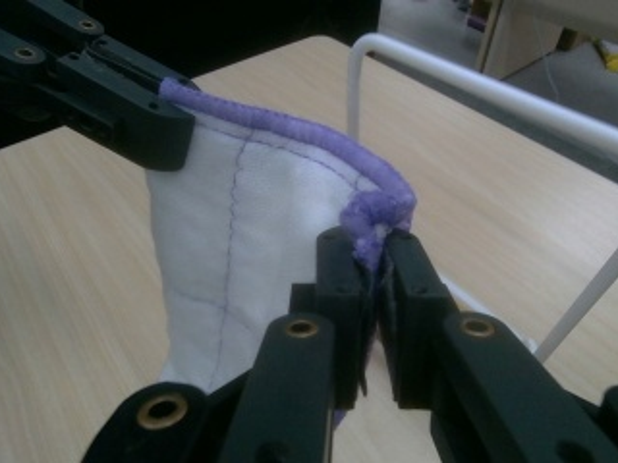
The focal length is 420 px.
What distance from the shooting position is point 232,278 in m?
0.143

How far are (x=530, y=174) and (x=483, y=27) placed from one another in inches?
79.65

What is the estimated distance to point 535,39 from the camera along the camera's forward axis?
173.2cm

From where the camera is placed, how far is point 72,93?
0.127 meters

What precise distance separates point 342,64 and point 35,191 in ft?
1.331

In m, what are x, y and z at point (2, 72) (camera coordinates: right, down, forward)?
(-0.084, -0.044, 0.117)

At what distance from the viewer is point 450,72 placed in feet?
0.574

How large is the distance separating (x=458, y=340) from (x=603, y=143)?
0.409 ft

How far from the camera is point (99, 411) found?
0.281m

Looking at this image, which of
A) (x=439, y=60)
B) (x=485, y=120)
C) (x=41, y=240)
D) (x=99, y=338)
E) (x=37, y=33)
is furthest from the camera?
(x=485, y=120)

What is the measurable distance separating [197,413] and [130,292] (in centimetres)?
31.8

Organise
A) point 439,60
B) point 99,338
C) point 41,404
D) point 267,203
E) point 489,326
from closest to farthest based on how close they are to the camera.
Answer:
point 489,326 → point 267,203 → point 439,60 → point 41,404 → point 99,338

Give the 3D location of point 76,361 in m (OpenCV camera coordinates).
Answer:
(-0.166, 0.093, 0.305)

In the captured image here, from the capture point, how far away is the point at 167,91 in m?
0.133

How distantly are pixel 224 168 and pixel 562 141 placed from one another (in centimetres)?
167.6

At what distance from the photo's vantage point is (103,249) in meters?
0.374

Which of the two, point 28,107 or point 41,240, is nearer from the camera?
point 28,107

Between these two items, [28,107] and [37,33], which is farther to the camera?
[37,33]

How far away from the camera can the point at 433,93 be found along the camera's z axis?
20.93 inches

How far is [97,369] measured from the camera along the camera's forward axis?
0.300 m

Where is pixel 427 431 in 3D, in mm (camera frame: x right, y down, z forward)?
(76, 127, 263)

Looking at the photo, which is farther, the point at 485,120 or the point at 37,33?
the point at 485,120

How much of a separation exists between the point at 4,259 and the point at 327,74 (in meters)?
0.423
